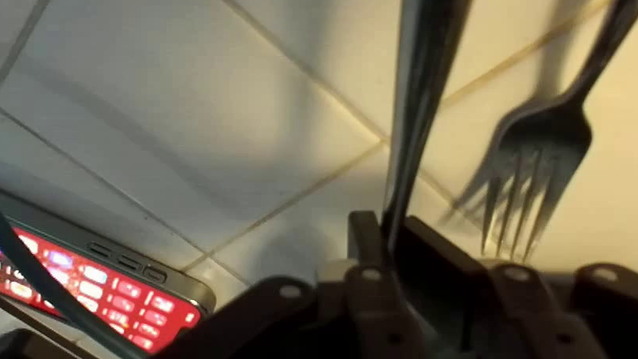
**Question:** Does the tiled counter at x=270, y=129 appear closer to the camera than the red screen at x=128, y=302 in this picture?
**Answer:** yes

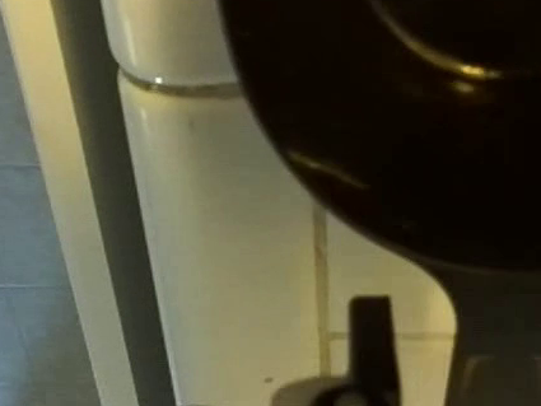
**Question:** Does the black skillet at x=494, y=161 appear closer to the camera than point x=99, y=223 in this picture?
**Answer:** yes

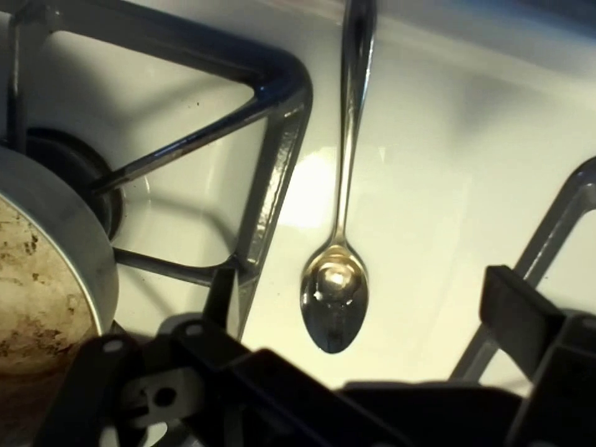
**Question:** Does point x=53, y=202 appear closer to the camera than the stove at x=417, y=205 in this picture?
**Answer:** yes

